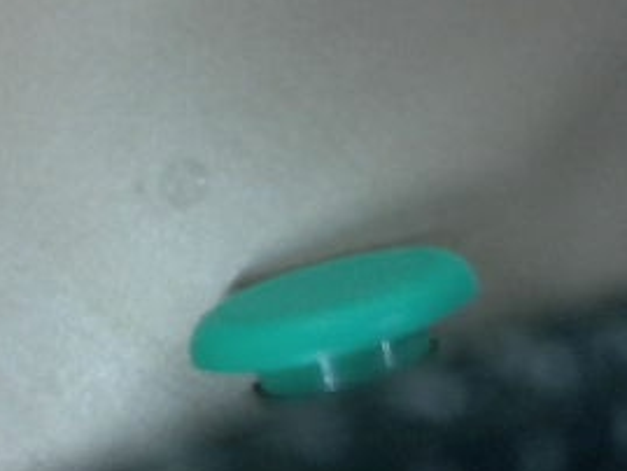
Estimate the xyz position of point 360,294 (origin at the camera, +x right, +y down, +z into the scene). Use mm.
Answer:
(6, 8, 148)

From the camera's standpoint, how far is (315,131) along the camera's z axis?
0.542 feet

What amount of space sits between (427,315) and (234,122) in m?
0.044

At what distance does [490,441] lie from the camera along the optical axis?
0.542ft

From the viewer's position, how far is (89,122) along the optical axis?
0.545 ft

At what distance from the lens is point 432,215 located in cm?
16.5

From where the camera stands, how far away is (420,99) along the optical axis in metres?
0.165

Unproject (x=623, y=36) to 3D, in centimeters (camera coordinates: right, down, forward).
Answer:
(4.7, -3.0, 16.4)

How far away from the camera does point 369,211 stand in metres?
0.165

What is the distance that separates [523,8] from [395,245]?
0.040 meters

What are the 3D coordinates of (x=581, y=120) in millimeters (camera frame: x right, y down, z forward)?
(41, -17, 164)

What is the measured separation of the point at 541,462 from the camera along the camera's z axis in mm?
167

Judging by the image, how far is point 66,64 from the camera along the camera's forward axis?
0.166 m

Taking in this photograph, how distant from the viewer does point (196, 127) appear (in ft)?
0.543

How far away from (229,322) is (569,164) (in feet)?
0.189

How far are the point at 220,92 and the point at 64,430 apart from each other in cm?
5.8

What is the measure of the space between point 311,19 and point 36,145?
0.046 m

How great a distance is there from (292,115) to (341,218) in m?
0.017
